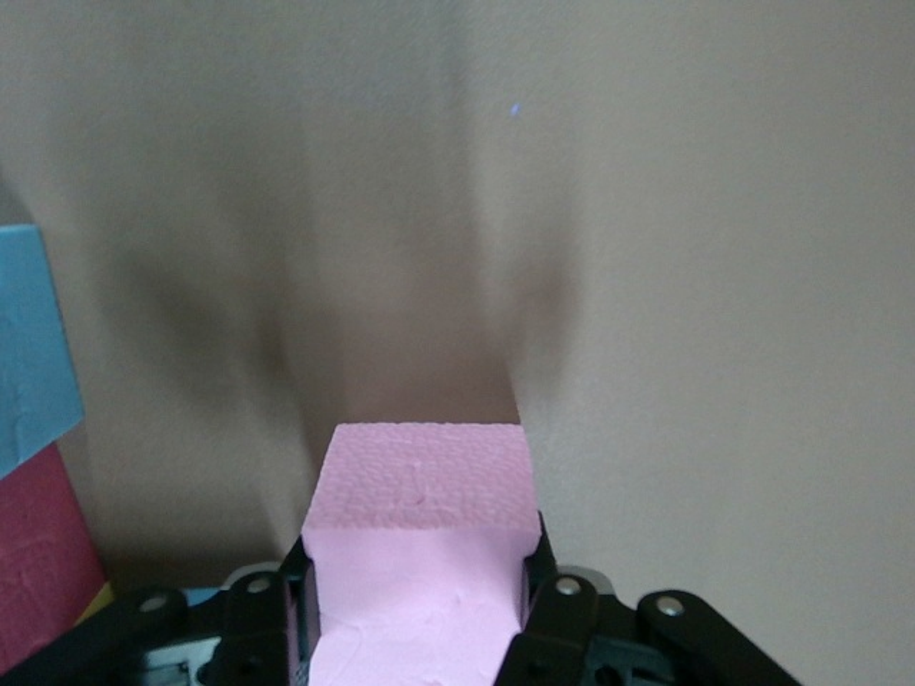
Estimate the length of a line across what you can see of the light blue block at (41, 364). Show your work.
True span: about 5.7 cm
Opposite edges: (41, 242), (41, 448)
Span in the image = 448 - 242 = 206 px
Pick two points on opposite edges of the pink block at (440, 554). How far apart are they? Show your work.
True span: about 5.1 cm
Opposite edges: (309, 554), (529, 554)
Span in the image = 529 - 309 = 220 px
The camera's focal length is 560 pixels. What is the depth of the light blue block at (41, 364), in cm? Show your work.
Depth = focal length * true span / span in the image = 560 * 5.7 / 206 = 15.5 cm
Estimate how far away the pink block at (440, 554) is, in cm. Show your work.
Depth = focal length * true span / span in the image = 560 * 5.1 / 220 = 13.0 cm
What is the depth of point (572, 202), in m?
0.160
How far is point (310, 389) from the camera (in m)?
0.172
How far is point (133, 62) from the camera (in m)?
0.142
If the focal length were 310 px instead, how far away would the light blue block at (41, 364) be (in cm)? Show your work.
Depth = focal length * true span / span in the image = 310 * 5.7 / 206 = 8.6 cm
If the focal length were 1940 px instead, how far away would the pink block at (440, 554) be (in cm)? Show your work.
Depth = focal length * true span / span in the image = 1940 * 5.1 / 220 = 45.0 cm
